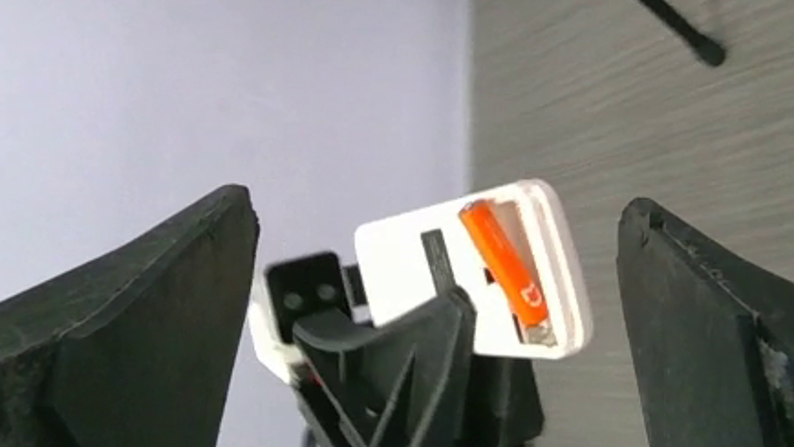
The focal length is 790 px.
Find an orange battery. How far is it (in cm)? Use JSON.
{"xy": [511, 273], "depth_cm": 24.2}
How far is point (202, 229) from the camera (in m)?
0.121
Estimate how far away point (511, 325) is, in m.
0.247
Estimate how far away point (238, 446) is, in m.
0.736
